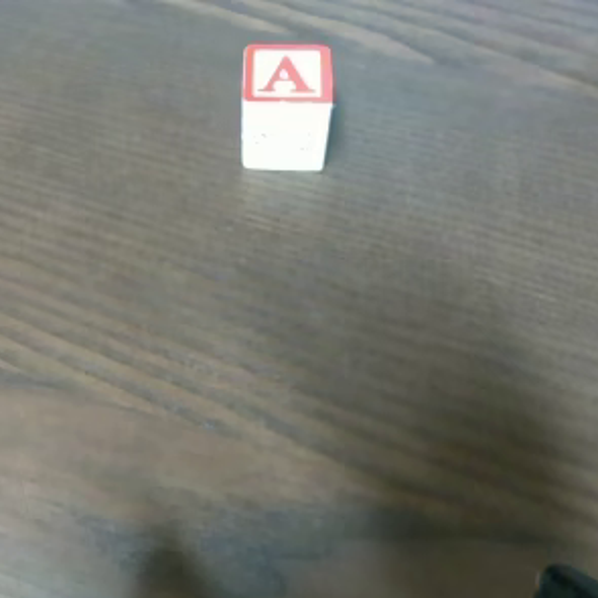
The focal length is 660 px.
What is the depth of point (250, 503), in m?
0.18
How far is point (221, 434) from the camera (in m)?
0.20
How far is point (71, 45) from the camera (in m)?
0.28
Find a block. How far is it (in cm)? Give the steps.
Location: (284, 69)
Endpoints: (287, 45), (287, 169)
Size in pixels = 169 - 45 = 124 px
Actual size ≈ 4.1 cm
Depth = focal length × actual size / size in pixels = 660 × 4.1 / 124 = 21.8 cm
